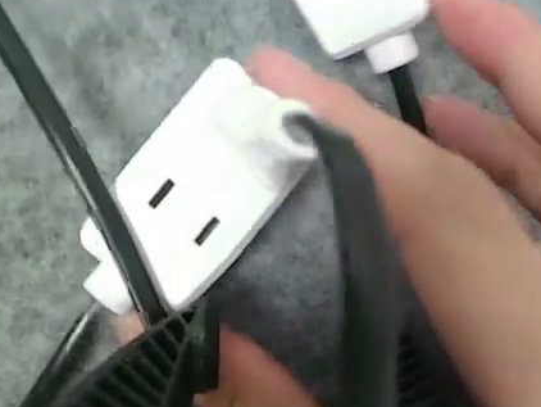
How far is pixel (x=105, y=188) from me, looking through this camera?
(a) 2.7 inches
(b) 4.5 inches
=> b
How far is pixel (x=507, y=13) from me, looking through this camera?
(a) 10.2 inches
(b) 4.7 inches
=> b
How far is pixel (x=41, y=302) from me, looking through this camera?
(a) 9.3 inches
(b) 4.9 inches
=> b
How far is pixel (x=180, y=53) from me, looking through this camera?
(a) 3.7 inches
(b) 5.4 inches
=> b
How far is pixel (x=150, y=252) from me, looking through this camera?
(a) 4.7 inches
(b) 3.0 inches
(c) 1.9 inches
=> a
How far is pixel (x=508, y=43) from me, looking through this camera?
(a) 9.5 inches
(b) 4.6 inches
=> b
